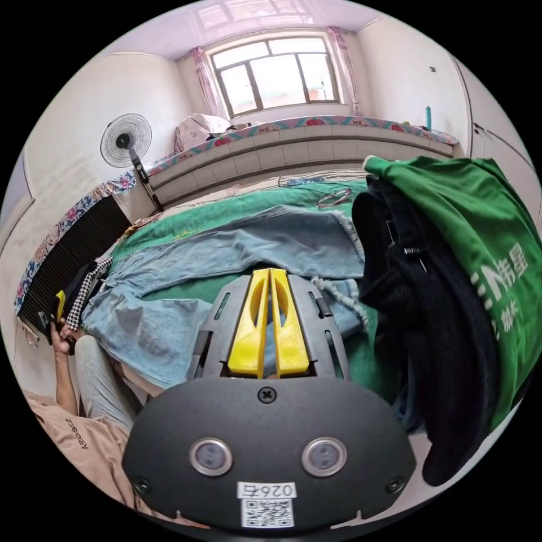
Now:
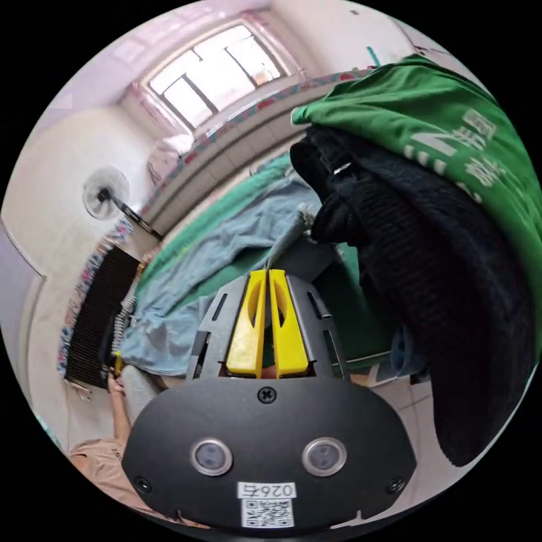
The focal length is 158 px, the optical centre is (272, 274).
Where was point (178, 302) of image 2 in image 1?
[163, 289]
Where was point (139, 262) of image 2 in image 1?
[129, 224]
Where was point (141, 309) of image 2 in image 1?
[116, 277]
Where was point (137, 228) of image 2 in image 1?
[140, 187]
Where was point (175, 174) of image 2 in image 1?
[200, 150]
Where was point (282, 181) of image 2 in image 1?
[314, 208]
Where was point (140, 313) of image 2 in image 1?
[113, 280]
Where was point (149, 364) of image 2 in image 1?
[111, 346]
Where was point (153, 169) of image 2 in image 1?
[179, 136]
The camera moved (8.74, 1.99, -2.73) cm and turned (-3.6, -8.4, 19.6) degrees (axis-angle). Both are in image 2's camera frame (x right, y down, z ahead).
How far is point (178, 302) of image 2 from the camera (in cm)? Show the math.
In image 1: (163, 289)
Lens distortion: too large to triangulate
Depth ≈ 49.7 cm
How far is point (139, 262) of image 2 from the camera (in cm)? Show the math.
In image 1: (129, 224)
Lens distortion: too large to triangulate
Depth ≈ 131.3 cm
